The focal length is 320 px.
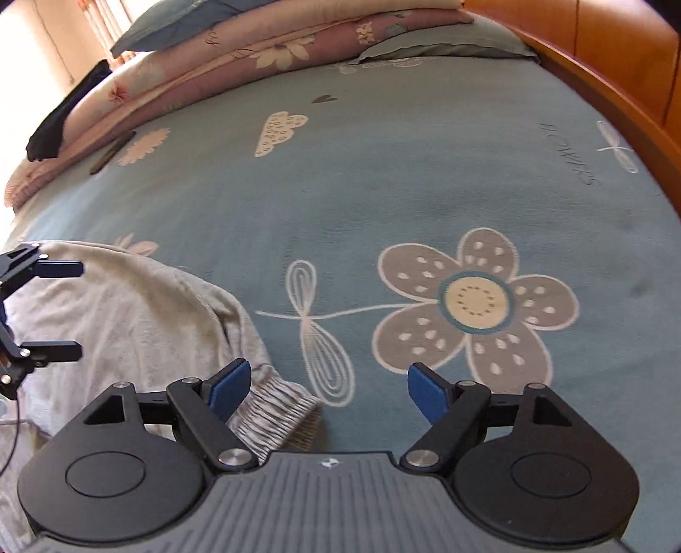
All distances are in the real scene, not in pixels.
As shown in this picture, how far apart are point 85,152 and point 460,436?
1.199 metres

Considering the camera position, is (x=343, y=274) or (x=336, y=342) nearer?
(x=336, y=342)

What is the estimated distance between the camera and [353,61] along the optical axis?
1.903 ft

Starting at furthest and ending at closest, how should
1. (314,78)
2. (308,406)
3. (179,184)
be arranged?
(314,78) > (179,184) > (308,406)

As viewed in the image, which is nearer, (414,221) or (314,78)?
(414,221)

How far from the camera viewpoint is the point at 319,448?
18.2 centimetres

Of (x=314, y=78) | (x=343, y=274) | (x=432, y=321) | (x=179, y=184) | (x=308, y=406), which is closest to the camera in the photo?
(x=308, y=406)

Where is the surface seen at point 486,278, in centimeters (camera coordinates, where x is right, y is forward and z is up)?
(11.7, 22.1, 1.0)

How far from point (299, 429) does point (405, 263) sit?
0.148 meters

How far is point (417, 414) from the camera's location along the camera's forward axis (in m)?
0.180

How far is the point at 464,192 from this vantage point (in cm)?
27.3

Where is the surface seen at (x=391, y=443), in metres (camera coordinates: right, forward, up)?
(0.036, 0.174, -0.092)

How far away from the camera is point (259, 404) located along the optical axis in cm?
18.1

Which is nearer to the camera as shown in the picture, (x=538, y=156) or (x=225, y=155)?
(x=538, y=156)

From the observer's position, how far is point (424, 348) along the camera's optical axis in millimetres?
205

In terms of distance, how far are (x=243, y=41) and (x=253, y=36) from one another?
27mm

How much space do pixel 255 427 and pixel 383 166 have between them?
0.915 ft

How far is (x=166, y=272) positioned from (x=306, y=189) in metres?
0.166

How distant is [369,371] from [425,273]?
87 mm

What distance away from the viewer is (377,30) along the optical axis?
529mm

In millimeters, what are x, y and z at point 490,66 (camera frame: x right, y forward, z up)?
(316, 454, 452)

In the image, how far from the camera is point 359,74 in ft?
1.691

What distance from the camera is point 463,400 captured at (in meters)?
0.079
